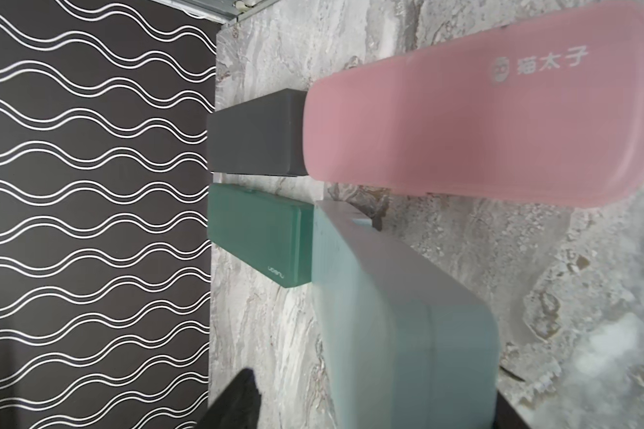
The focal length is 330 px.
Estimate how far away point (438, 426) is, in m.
0.07
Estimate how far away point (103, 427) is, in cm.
46.5
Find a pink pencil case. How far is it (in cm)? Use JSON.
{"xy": [489, 118], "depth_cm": 15.4}
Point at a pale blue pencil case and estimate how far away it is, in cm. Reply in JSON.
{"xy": [404, 346], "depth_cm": 6.3}
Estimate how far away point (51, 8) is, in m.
0.36
